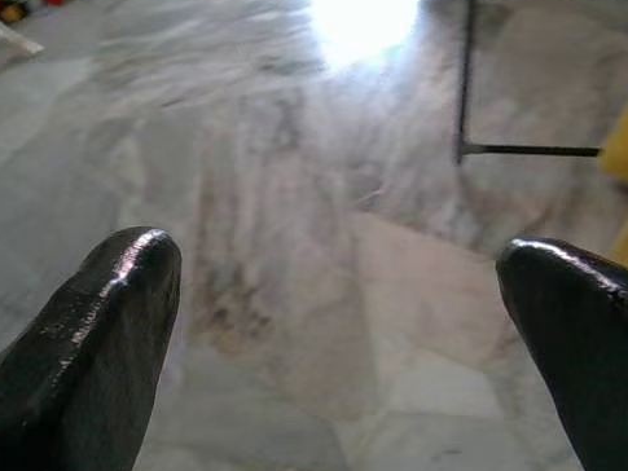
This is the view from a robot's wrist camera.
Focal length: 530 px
What distance separates the surface at 403,462 from the camera? Answer in inches. Reply in plain English.
Answer:
It's roughly 29.8 inches from the lens.
Estimate how far from the lens the surface at 378,208 is. Answer in inches. Reply in plain English.
Answer:
About 41.0 inches from the camera.
Is it the case that the surface at 209,449 lies farther from the camera than the surface at 514,188?
Answer:
No.
Is the surface at 515,175 set back farther from the camera than the surface at 329,84?
Answer:
No.
Would you say the surface at 185,365 lies more than 60 inches from where the camera is?
Answer:
No.
Not the pixel distance, the real one: how far is the surface at 209,449 from the surface at 185,365? Answer in inches. Reply in plain English.
Answer:
Somewhere around 5.7 inches.
